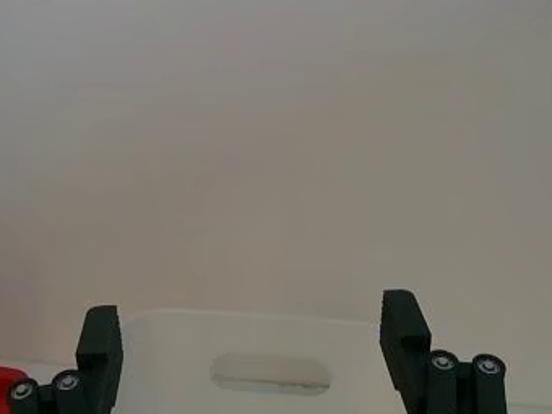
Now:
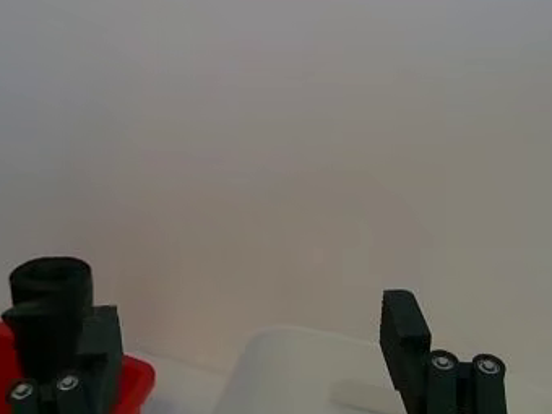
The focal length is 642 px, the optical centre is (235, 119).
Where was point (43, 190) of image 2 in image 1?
out of view
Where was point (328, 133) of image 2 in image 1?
[182, 113]
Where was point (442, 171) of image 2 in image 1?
[296, 137]
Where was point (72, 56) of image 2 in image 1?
out of view
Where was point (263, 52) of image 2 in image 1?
[108, 37]
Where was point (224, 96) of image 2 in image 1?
[74, 86]
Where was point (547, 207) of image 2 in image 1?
[395, 159]
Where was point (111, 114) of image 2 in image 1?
out of view
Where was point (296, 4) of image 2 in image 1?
out of view
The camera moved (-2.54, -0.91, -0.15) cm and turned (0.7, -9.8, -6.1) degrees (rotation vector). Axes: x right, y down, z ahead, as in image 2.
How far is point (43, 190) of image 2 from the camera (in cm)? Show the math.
Match in image 1: out of view, so can't triangulate
Estimated depth ≈ 54.9 cm
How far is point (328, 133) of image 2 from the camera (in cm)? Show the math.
Match in image 1: (182, 113)
Lens distortion: small
Without the rotation = (182, 113) rotated by (-0.7, 9.8, 6.1) degrees = (292, 121)
Disparity in x = 292 − 328 = -36 px
Pixels from centre = 292 − 235 = 57 px
Depth = (focal length × move right − pixels from centre × move ahead) ÷ disparity = (642 × (-2.54) − 57 × (-0.15)) ÷ (-36) = (-1630.68 − (-8.55)) ÷ (-36) = -1622.13 ÷ (-36) = 45.1 cm
